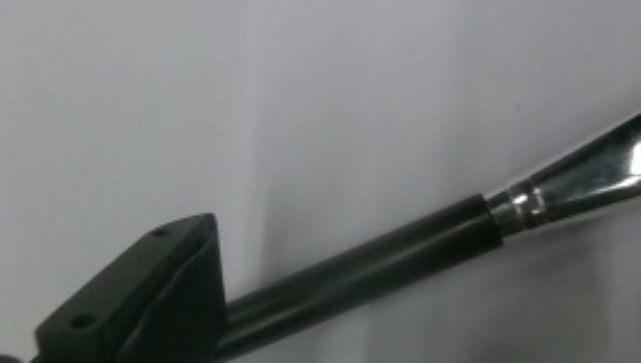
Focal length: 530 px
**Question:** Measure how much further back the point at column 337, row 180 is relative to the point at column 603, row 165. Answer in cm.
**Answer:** 2.1

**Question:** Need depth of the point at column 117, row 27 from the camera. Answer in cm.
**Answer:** 13.3

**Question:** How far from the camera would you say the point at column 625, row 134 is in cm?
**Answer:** 9.8

